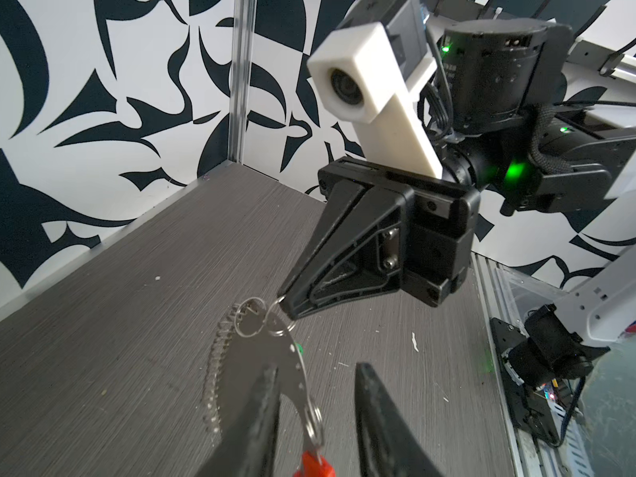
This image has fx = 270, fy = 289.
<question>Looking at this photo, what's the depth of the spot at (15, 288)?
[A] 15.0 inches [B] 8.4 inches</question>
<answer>A</answer>
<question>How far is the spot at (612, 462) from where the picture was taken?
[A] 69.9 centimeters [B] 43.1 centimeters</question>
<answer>B</answer>
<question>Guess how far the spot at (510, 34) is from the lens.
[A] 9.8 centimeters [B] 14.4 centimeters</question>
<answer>B</answer>
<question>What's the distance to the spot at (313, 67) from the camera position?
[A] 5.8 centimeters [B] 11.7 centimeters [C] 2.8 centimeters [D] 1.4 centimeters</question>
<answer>B</answer>
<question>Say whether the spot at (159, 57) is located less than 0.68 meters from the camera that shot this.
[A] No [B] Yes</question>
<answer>B</answer>
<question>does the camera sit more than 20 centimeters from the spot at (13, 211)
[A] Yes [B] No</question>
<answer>A</answer>
